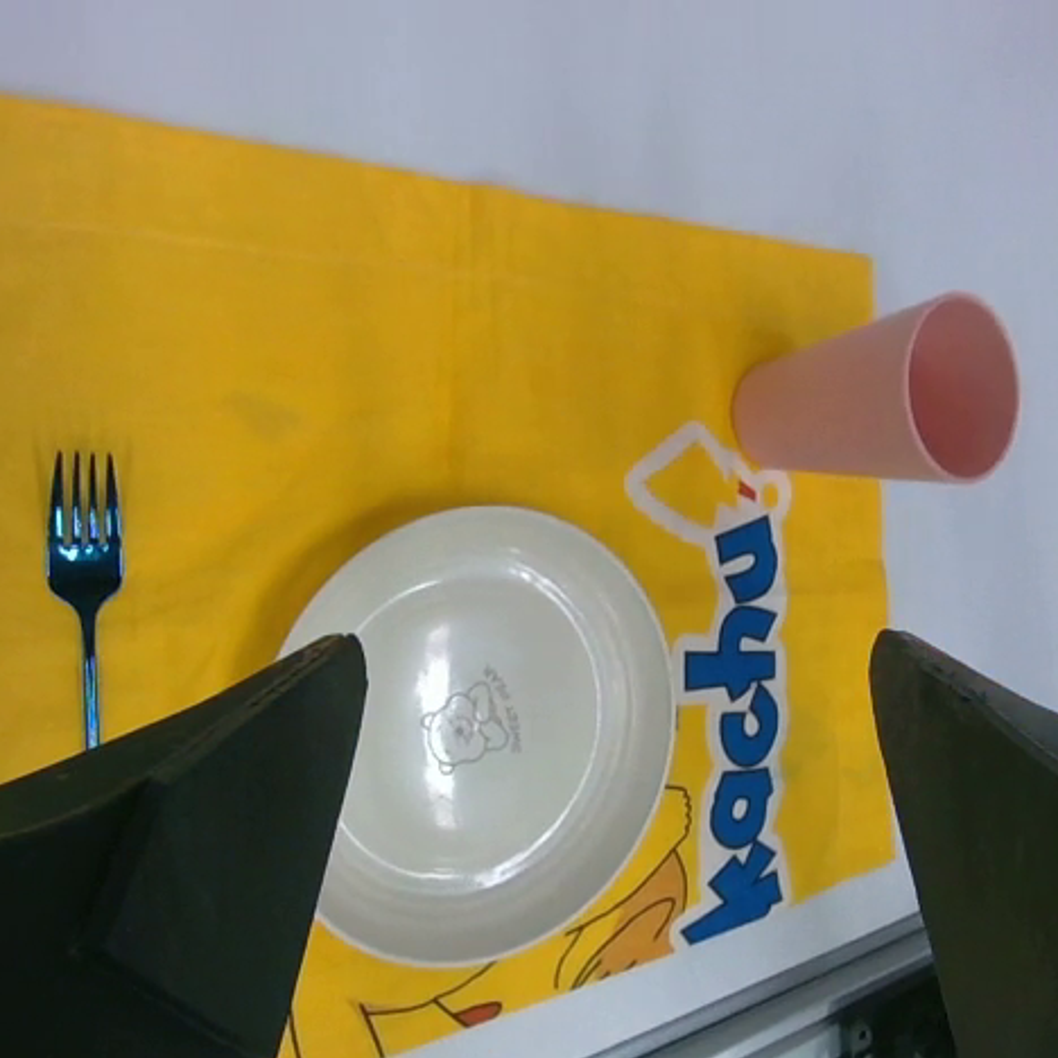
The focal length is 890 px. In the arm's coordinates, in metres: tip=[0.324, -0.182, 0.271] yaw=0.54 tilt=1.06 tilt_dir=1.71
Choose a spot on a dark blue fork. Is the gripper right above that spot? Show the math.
Dark blue fork: at (82, 554)
Spot straight below the gripper: (267, 623)
Gap right in the picture: about -0.065 m
Gap up in the picture: about 0.025 m
Picture right, in the arm's axes = (cos(yaw), sin(yaw)) = (cos(0.54), sin(0.54)) = (0.858, 0.514)
Picture up, in the arm's axes = (-sin(yaw), cos(yaw)) = (-0.514, 0.858)
Move = gap right * picture right + gap up * picture up = -0.065 * (0.858, 0.514) + 0.025 * (-0.514, 0.858) = (-0.069, -0.012) m
Goal = tip + move = (0.324, -0.182) + (-0.069, -0.012) = (0.255, -0.194) m
Length of the move = sqrt((-0.069)^2 + (-0.012)^2) = 0.070 m
Lined up (within 0.02 m)? 0.070 >= 0.02, so no
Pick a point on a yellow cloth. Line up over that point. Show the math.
Yellow cloth: at (317, 351)
Spot straight below the gripper: (267, 623)
Gap right in the picture: about 0.016 m
Gap up in the picture: about 0.112 m
Picture right, in the arm's axes = (cos(yaw), sin(yaw)) = (cos(0.54), sin(0.54)) = (0.858, 0.514)
Picture up, in the arm's axes = (-sin(yaw), cos(yaw)) = (-0.514, 0.858)
Move = gap right * picture right + gap up * picture up = 0.016 * (0.858, 0.514) + 0.112 * (-0.514, 0.858) = (-0.044, 0.104) m
Goal = tip + move = (0.324, -0.182) + (-0.044, 0.104) = (0.280, -0.078) m
Length of the move = sqrt((-0.044)^2 + 0.104^2) = 0.113 m
Lined up before moving (within 0.02 m)? 0.113 >= 0.02, so no
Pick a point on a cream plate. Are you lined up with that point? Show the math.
Cream plate: at (514, 747)
Spot straight below the gripper: (267, 623)
Gap right in the picture: about 0.113 m
Gap up in the picture: about -0.061 m
Picture right, in the arm's axes = (cos(yaw), sin(yaw)) = (cos(0.54), sin(0.54)) = (0.858, 0.514)
Picture up, in the arm's axes = (-sin(yaw), cos(yaw)) = (-0.514, 0.858)
Move = gap right * picture right + gap up * picture up = 0.113 * (0.858, 0.514) + (-0.061) * (-0.514, 0.858) = (0.128, 0.006) m
Goal = tip + move = (0.324, -0.182) + (0.128, 0.006) = (0.452, -0.176) m
Length of the move = sqrt(0.128^2 + 0.006^2) = 0.128 m
Lined up (within 0.02 m)? 0.128 >= 0.02, so no
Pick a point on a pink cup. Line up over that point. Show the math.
Pink cup: at (905, 396)
Spot straight below the gripper: (267, 623)
Gap right in the picture: about 0.232 m
Gap up in the picture: about 0.097 m
Picture right, in the arm's axes = (cos(yaw), sin(yaw)) = (cos(0.54), sin(0.54)) = (0.858, 0.514)
Picture up, in the arm's axes = (-sin(yaw), cos(yaw)) = (-0.514, 0.858)
Move = gap right * picture right + gap up * picture up = 0.232 * (0.858, 0.514) + 0.097 * (-0.514, 0.858) = (0.149, 0.202) m
Goal = tip + move = (0.324, -0.182) + (0.149, 0.202) = (0.473, 0.020) m
Length of the move = sqrt(0.149^2 + 0.202^2) = 0.251 m
Lined up before moving (within 0.02 m)? 0.251 >= 0.02, so no
